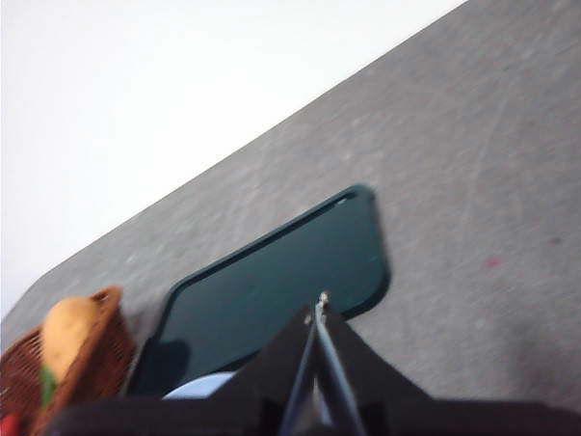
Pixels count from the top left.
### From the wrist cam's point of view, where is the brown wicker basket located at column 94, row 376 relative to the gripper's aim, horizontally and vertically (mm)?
Left by 196 mm, then down by 188 mm.

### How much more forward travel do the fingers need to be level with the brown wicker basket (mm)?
Around 209 mm.

